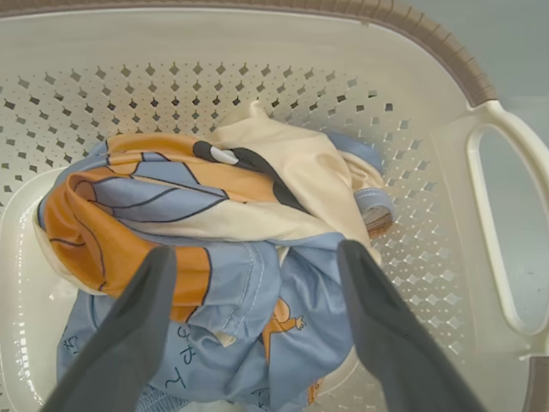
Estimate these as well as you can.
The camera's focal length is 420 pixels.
distance camera to the spot at pixel (151, 182): 0.18 m
the spot at pixel (398, 179) depth (from camera): 0.25 m
the spot at pixel (49, 281) depth estimate: 0.25 m
distance camera to the spot at pixel (517, 136): 0.18 m
the spot at pixel (376, 118) behind the spot at pixel (514, 401) (depth): 0.06 m
3D dist the spot at pixel (151, 182) to the spot at pixel (376, 118): 0.13 m
the spot at pixel (209, 145) depth estimate: 0.22 m
